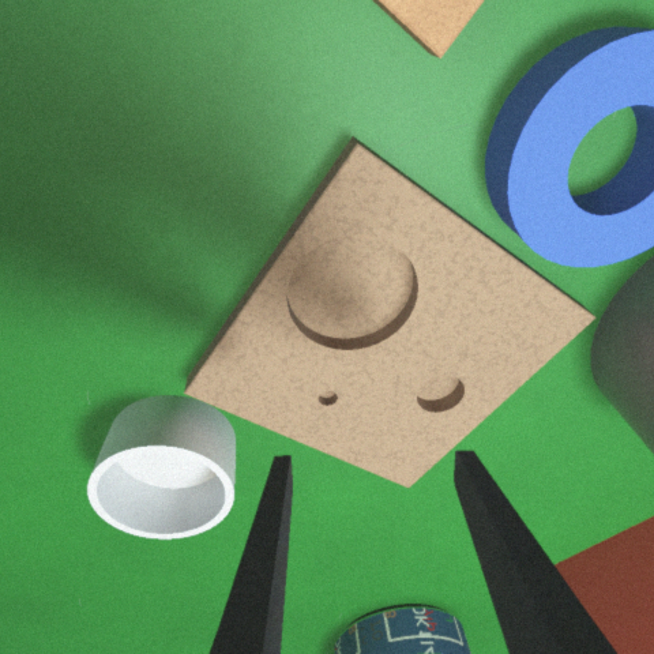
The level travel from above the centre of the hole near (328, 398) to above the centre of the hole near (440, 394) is 0.046 metres.
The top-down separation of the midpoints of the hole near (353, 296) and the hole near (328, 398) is 0.047 metres.
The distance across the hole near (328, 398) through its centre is 0.008 metres.
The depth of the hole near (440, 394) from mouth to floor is 0.008 metres.
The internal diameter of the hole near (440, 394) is 0.020 metres.
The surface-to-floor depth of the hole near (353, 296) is 0.008 metres.
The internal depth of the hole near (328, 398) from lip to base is 0.005 metres.
